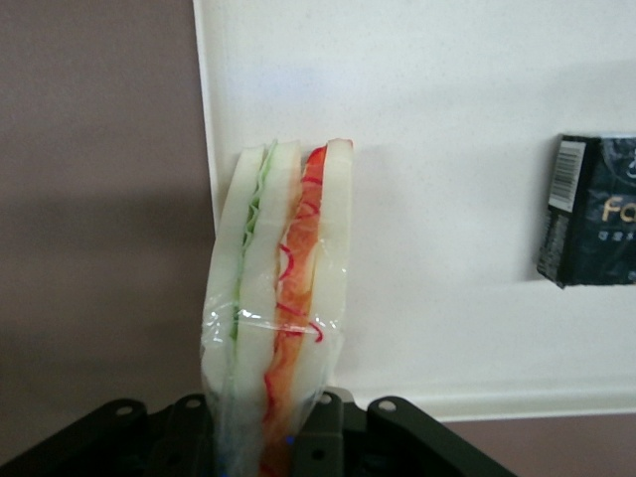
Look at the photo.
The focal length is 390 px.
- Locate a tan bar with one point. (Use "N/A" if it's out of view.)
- N/A
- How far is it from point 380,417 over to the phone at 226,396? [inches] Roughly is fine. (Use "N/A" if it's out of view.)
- N/A
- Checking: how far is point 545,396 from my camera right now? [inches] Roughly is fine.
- Approximately 9 in
